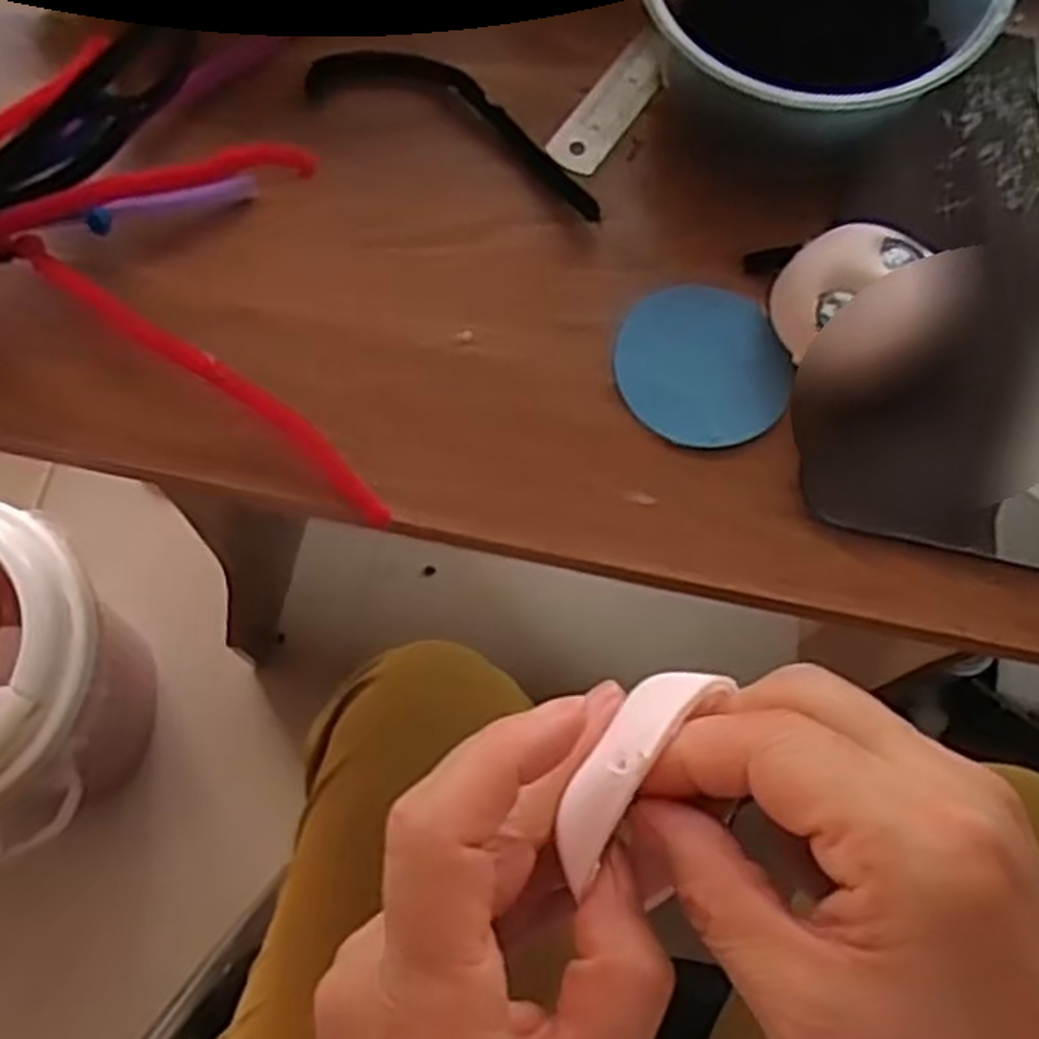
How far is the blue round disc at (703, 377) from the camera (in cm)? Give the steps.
Edge pixels: (611, 366), (792, 366)
True size ≈ 5.9 cm
Size in pixels = 792 - 611 = 181 px
Focal length ≈ 970 px
Distance = focal length × true size / size in pixels = 970 × 5.9 / 181 = 31.6 cm
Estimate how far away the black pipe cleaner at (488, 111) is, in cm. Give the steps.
Edge pixels: (305, 74), (598, 204)
True size ≈ 11.1 cm
Size in pixels = √((598 - 305)² + (204 - 74)²) = 321 px
Distance = focal length × true size / size in pixels = 970 × 11.1 / 321 = 33.5 cm
